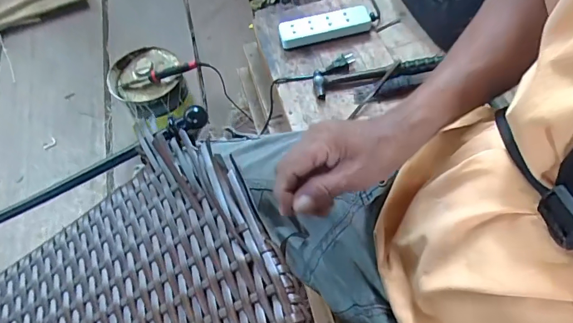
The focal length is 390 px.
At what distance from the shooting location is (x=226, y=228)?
32.3 cm

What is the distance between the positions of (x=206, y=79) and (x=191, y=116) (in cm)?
75.3

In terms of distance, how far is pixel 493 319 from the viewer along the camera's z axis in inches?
10.68

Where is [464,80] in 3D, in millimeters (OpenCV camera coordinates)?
(150, -68, 333)

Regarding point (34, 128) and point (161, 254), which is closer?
point (161, 254)

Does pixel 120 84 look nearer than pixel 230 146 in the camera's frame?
No

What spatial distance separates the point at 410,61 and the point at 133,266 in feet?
1.759

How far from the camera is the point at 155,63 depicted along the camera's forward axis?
0.910m

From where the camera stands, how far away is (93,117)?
1.073 m

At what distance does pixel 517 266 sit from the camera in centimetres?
25.7

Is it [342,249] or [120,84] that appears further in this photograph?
[120,84]

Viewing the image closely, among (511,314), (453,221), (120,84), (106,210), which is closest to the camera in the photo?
(511,314)

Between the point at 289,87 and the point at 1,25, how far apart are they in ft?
3.636

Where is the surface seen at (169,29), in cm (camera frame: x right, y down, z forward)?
(-37.1, -41.7, 124.7)

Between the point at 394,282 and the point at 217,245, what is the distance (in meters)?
0.162

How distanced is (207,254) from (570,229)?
0.813ft

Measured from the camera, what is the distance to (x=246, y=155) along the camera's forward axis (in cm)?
40.3

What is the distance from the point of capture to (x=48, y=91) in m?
1.115

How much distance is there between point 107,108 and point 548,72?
107.9cm

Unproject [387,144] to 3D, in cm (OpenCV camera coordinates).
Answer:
(7.9, -1.3, 30.9)

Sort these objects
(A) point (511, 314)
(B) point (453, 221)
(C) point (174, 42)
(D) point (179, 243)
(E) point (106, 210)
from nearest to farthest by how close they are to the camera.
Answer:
(A) point (511, 314) < (B) point (453, 221) < (D) point (179, 243) < (E) point (106, 210) < (C) point (174, 42)

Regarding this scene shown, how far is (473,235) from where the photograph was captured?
0.915 feet

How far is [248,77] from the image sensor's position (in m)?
0.861
